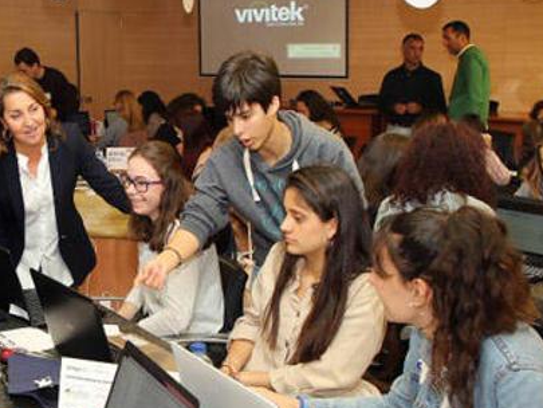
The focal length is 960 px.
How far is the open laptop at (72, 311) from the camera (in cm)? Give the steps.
Endpoints: (33, 271), (113, 361)
True span ≈ 32.9 cm
Span in the image = √((113 − 33)² + (361 − 271)²) = 120 px
Depth = focal length × true span ÷ span in the image = 960 × 32.9 ÷ 120 = 263.2 cm
